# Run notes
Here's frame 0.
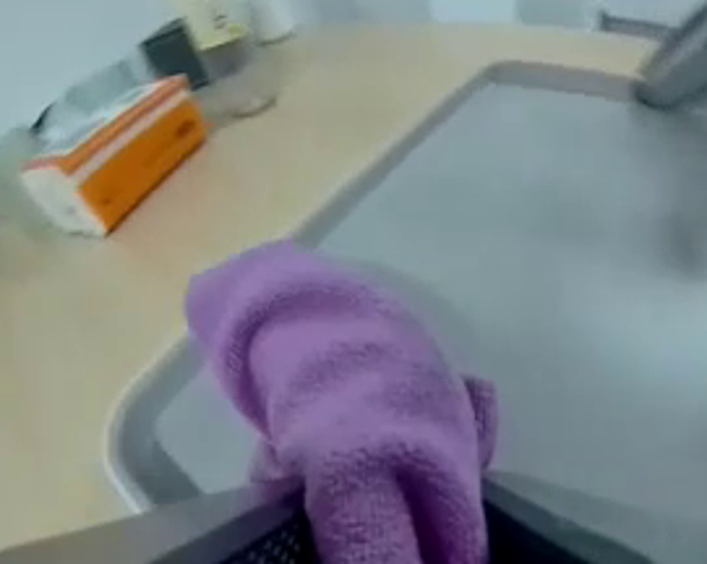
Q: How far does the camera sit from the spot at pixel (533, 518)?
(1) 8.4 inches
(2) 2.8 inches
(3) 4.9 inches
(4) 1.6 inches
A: (2) 2.8 inches
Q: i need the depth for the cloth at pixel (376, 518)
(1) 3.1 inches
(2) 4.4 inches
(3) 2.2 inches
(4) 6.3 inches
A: (1) 3.1 inches
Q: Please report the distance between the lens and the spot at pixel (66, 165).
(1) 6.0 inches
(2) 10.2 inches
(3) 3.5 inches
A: (2) 10.2 inches
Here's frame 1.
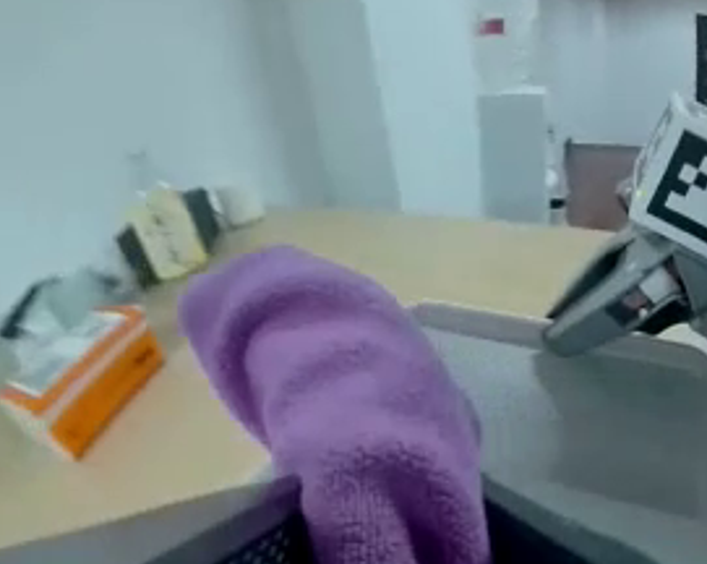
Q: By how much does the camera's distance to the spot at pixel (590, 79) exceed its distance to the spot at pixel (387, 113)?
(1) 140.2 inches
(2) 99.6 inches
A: (2) 99.6 inches
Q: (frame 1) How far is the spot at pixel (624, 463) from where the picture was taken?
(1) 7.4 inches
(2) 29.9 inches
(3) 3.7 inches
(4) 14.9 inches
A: (1) 7.4 inches
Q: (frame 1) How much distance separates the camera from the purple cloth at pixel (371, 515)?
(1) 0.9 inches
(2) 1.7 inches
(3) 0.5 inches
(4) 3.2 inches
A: (4) 3.2 inches
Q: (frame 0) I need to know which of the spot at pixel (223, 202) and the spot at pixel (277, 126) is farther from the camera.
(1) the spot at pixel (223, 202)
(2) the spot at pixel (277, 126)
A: (2) the spot at pixel (277, 126)
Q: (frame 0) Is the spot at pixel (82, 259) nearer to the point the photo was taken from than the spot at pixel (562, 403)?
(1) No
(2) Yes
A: (1) No
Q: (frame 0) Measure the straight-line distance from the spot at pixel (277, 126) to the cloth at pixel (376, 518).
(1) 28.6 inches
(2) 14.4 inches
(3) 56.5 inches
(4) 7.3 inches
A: (2) 14.4 inches
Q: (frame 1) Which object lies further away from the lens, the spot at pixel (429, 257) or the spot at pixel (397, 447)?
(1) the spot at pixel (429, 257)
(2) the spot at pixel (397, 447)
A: (1) the spot at pixel (429, 257)
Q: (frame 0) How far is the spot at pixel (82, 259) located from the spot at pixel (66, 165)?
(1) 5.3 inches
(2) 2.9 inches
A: (2) 2.9 inches
